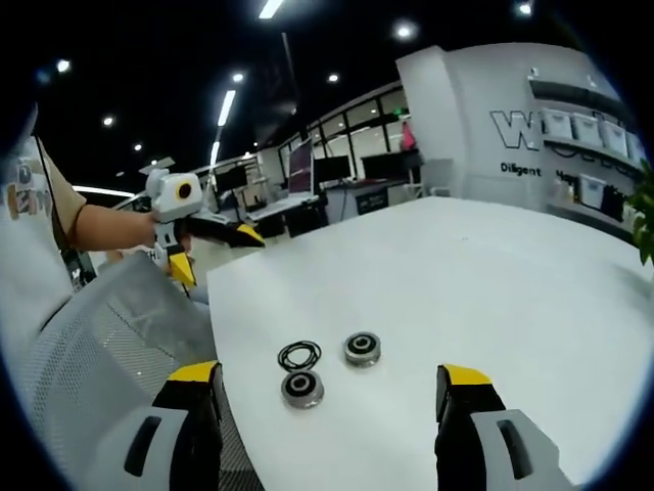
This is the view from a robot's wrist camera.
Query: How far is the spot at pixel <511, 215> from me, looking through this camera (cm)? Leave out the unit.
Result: 61.1
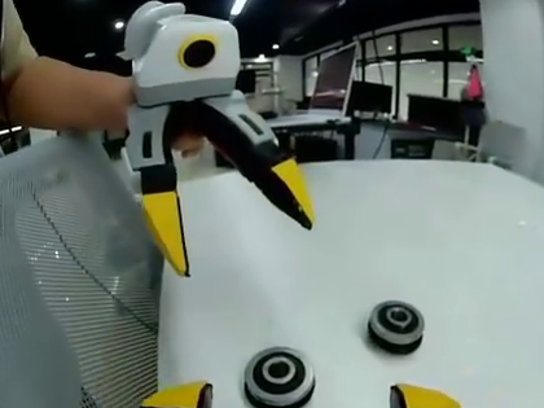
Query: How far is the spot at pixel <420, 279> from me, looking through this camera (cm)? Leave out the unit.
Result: 23.5
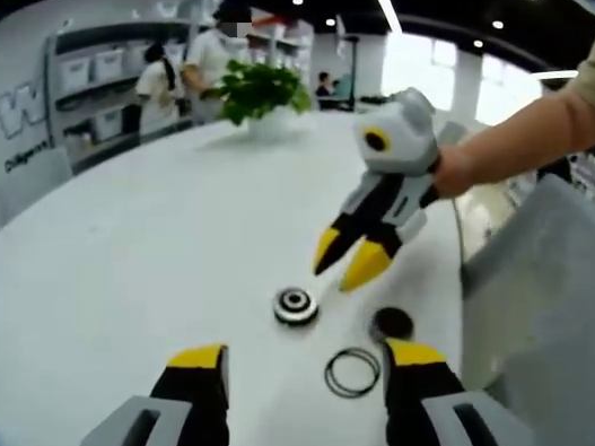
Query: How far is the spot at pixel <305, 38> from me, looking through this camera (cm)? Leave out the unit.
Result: 344.9
